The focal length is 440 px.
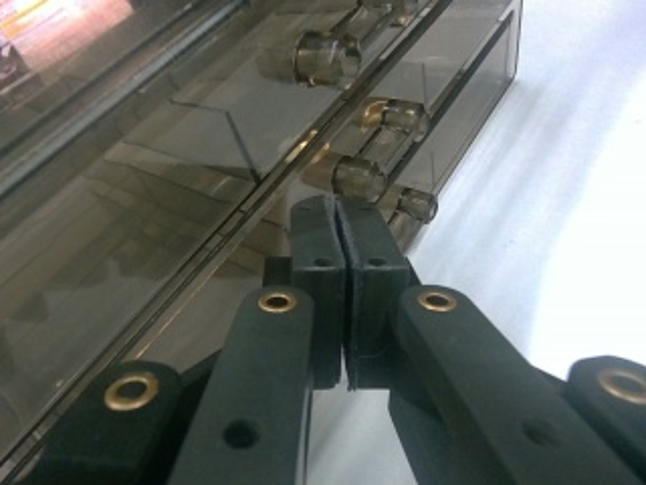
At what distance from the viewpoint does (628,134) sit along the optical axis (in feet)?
0.576

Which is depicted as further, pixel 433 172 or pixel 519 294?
pixel 433 172

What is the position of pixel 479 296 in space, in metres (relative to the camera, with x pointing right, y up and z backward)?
(0.051, -0.018, -0.146)

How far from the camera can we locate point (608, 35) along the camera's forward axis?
0.713 feet

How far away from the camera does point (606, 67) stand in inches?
8.00

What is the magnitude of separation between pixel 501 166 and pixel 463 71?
0.141 ft

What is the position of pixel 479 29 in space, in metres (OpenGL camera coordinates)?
(0.055, 0.075, -0.157)

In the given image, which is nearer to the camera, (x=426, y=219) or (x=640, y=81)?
(x=426, y=219)

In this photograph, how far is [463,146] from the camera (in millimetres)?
183

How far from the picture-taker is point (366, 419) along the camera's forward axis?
0.129m

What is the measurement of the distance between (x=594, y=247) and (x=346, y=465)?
106 mm

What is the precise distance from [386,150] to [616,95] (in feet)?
0.454

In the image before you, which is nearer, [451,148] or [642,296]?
[642,296]

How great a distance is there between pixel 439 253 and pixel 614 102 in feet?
0.346

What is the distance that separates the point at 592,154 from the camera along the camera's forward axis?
0.567 feet

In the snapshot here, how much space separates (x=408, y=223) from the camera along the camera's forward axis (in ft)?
0.485

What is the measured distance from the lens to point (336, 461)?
4.85 inches

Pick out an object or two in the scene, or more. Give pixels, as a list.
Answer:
- small clear knobs (360, 176)
